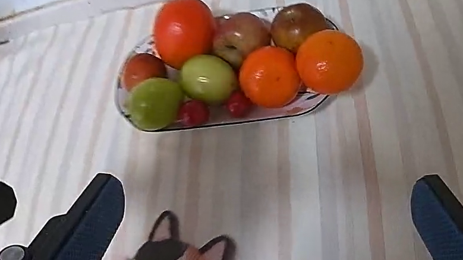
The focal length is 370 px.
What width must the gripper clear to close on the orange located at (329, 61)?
about 6.5 cm

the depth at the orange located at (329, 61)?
about 34.2 cm

